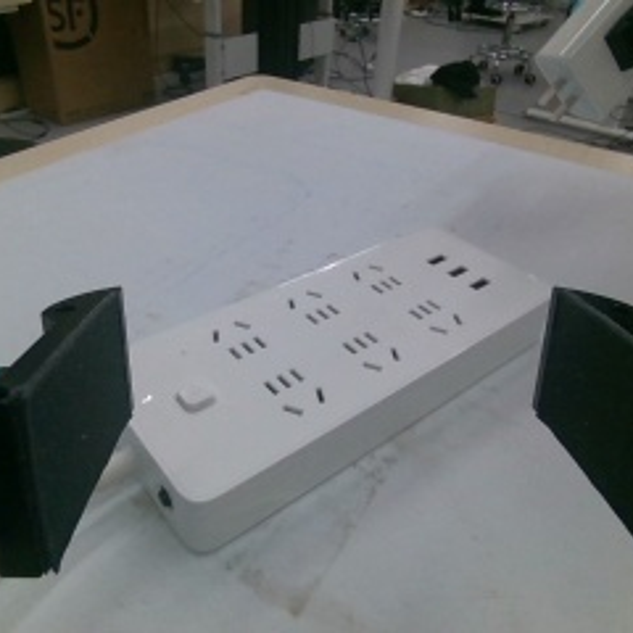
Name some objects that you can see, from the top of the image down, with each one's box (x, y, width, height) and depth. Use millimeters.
- brown cardboard box: [11, 0, 142, 124]; 2357 mm
- brown cardboard box: [393, 66, 103, 58]; 2187 mm
- white power strip: [127, 232, 422, 319]; 217 mm

